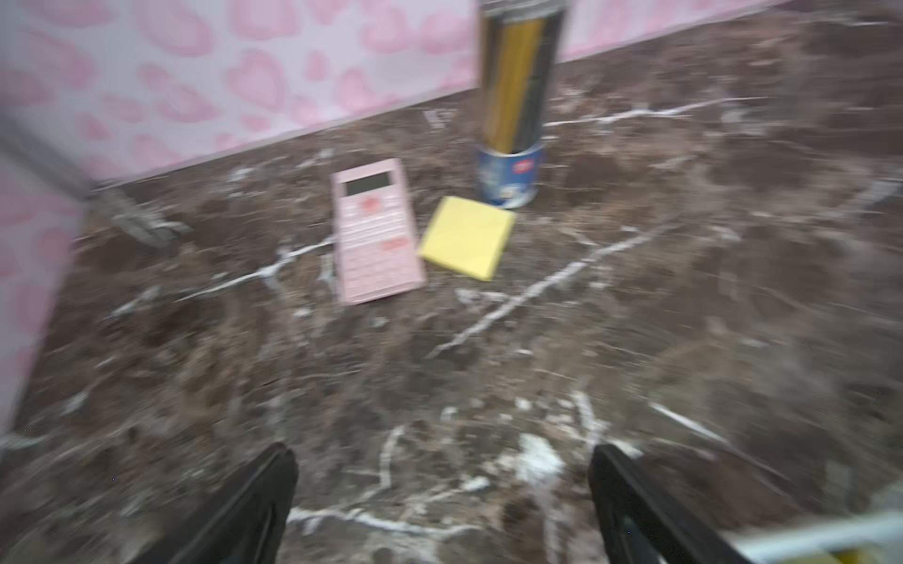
Judging by the image, how wide do you think the pink calculator is? In millimetres, please. Use a full sentence.
The real-world width of the pink calculator is close to 84 mm.

Could you estimate how far the pink calculator is from the camera? In millimetres, please. Use a full sentence.
The pink calculator lies at roughly 313 mm from the camera.

